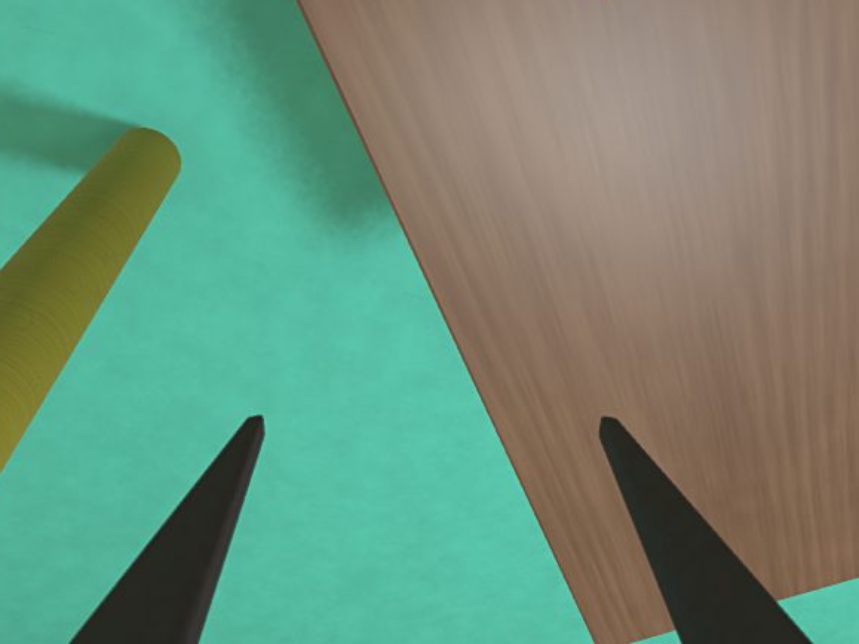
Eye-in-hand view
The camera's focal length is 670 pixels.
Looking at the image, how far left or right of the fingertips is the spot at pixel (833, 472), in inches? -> 10.8 inches to the right
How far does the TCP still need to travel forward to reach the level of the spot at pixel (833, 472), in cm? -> 22.9 centimeters
